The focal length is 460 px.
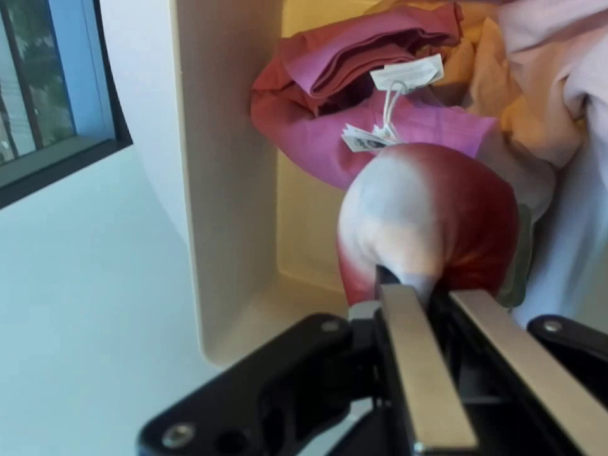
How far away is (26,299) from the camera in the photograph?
1073 mm

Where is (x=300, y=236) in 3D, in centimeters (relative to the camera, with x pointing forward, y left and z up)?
(55.9, 0.4, -1.0)

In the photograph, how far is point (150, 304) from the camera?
106.1 cm

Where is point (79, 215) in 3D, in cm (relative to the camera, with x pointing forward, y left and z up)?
(137.1, 64.4, 3.5)

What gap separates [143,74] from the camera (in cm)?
52.2

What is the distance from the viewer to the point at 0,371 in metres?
0.907

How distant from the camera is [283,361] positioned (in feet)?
0.332

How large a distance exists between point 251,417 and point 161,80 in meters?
0.488

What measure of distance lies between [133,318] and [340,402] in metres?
0.992

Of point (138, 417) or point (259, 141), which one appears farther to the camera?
point (138, 417)

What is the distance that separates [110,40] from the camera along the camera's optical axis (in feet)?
1.746

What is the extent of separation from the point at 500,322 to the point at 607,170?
0.642 feet

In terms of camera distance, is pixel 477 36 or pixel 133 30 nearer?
pixel 477 36

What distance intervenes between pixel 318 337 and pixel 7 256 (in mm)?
1329

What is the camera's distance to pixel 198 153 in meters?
0.376

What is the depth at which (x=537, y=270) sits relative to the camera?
379 mm

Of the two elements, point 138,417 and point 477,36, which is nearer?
point 477,36

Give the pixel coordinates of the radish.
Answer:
(434, 209)
